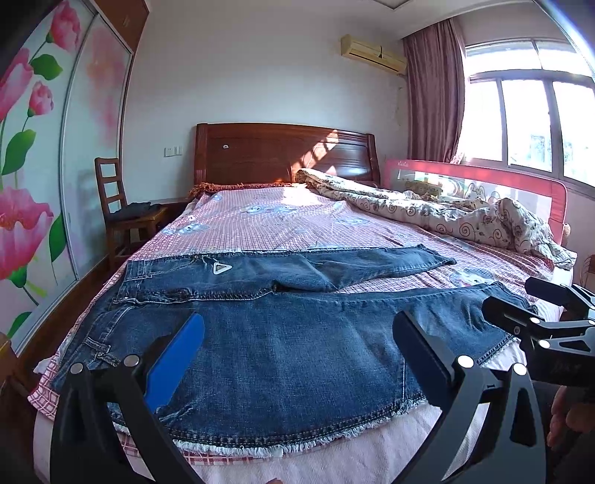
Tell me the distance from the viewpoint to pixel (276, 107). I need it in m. ~1.82 m
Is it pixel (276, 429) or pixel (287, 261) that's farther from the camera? Pixel (287, 261)
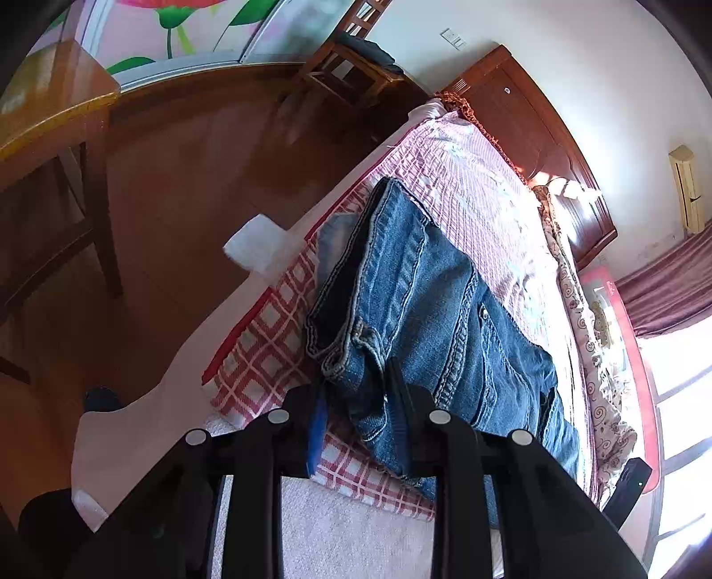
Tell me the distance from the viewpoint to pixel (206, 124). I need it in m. ~0.72 m
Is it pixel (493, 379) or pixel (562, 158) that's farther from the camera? Pixel (562, 158)
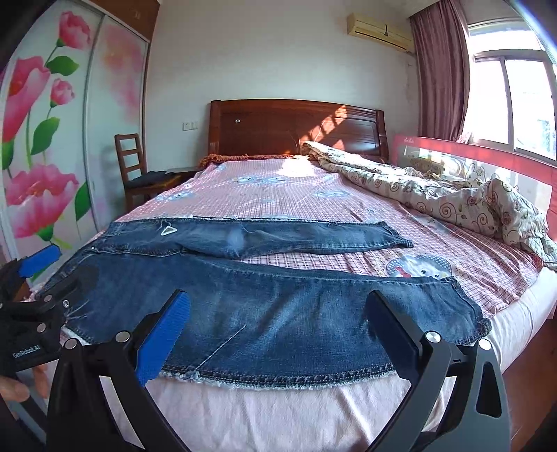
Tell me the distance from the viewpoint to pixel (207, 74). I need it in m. ~1.61 m
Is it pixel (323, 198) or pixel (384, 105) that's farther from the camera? Pixel (384, 105)
